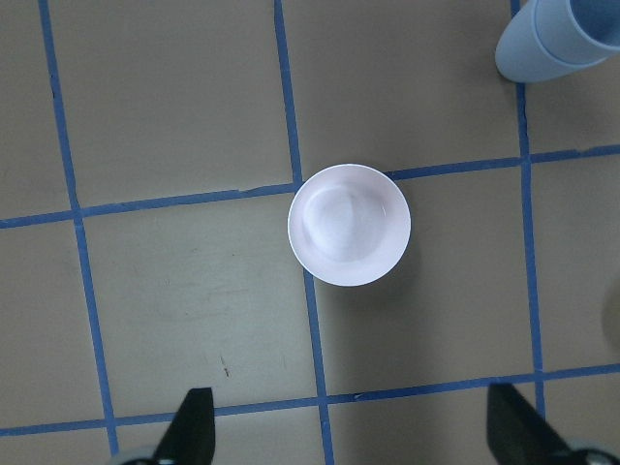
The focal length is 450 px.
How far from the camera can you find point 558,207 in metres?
0.48

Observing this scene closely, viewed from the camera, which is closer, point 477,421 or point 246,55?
point 246,55

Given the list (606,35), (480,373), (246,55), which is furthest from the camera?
(480,373)

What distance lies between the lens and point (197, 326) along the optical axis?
1.625ft

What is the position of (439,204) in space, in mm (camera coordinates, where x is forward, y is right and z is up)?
(478, 135, 31)

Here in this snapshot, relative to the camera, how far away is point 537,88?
1.525ft

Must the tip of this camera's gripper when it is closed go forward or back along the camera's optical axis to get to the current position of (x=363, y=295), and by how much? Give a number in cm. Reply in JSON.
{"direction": "forward", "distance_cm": 32.9}

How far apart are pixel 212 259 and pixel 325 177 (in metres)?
0.15

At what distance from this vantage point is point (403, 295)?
1.605 ft

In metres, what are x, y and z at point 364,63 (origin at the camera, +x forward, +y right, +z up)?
(0.464, 0.054, 0.177)

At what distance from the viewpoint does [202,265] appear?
0.49 metres

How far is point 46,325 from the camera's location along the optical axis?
0.50 metres

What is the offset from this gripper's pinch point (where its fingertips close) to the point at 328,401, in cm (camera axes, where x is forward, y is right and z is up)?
(34.2, 0.6, -13.0)

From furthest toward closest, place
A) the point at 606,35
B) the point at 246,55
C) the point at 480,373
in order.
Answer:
the point at 480,373 > the point at 246,55 > the point at 606,35

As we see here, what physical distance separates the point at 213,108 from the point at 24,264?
26.9 centimetres

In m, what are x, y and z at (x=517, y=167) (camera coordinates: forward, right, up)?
(0.473, 0.216, 0.071)

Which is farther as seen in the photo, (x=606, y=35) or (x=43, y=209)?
(x=43, y=209)

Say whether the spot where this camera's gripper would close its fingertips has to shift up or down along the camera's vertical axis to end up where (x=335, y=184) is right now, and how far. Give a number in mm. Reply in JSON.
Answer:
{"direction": "up", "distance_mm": 109}

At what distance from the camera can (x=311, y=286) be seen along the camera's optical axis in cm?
48.9

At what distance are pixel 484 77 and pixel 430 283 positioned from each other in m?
0.22

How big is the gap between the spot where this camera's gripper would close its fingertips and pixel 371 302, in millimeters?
335

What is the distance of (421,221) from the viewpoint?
48.0cm

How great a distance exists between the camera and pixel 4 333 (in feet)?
1.64

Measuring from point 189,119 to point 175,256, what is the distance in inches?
5.76

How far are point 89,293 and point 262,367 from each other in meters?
0.21

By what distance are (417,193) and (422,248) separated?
0.06 m
